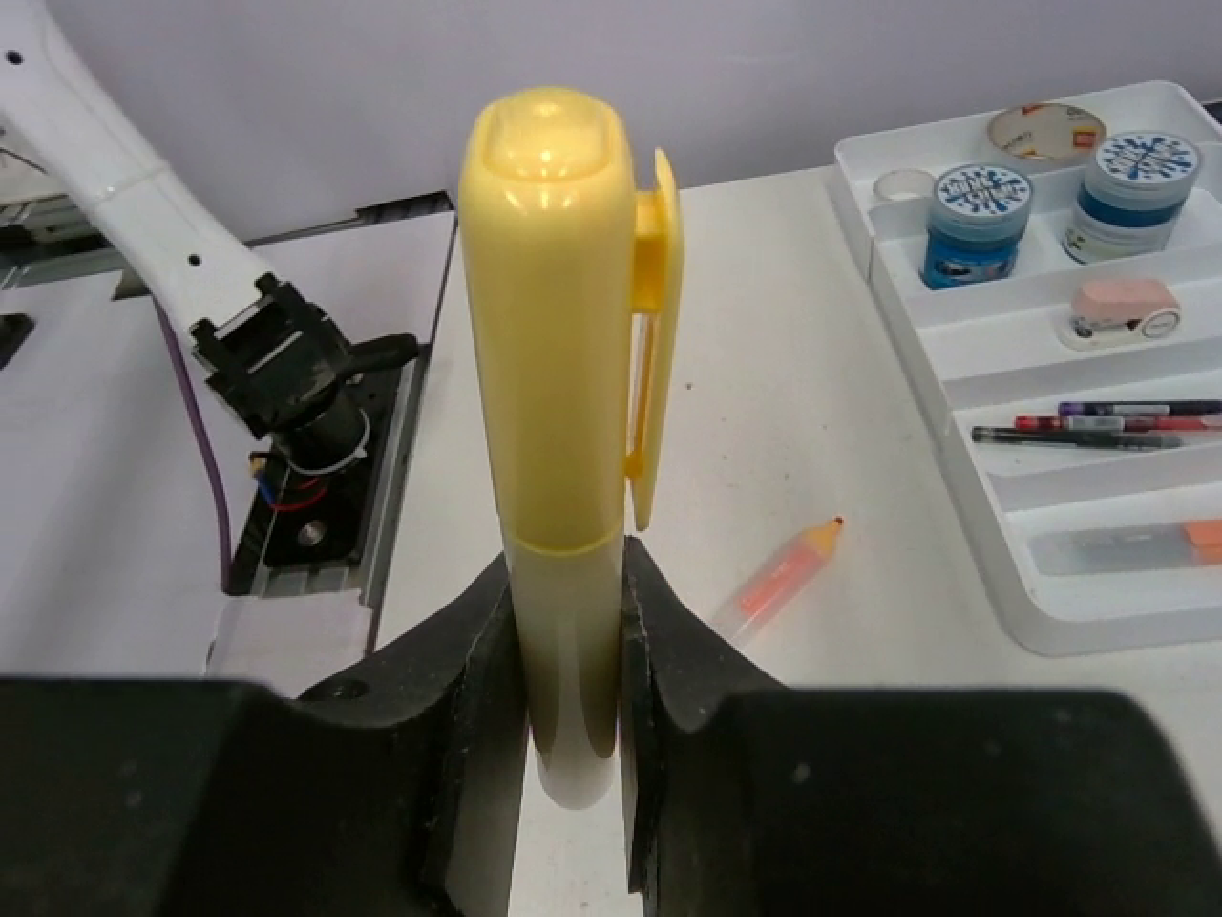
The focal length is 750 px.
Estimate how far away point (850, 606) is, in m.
0.422
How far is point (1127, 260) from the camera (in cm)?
49.8
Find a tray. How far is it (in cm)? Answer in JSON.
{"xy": [982, 352], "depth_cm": 50.9}
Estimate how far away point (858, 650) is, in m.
0.406
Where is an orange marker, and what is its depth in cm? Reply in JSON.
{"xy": [804, 554], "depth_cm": 43.4}
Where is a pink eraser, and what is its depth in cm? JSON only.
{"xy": [1104, 300], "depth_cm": 46.5}
